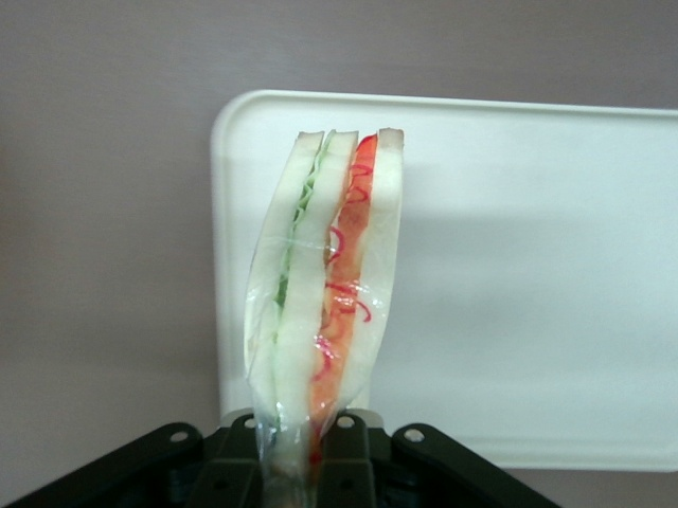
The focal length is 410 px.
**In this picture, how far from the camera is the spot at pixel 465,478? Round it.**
9 cm

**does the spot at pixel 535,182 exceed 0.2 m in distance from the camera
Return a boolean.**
true

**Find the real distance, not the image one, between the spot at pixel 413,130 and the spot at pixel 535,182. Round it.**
9 cm

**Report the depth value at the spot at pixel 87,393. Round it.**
31 cm

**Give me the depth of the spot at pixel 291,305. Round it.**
13 cm

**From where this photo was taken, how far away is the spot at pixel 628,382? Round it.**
31 cm

